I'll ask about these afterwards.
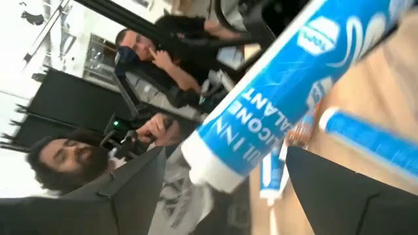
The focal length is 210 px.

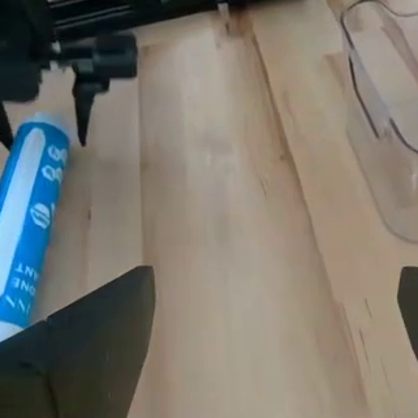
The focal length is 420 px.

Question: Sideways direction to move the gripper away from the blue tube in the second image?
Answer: right

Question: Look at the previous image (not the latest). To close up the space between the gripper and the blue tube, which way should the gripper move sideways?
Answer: right

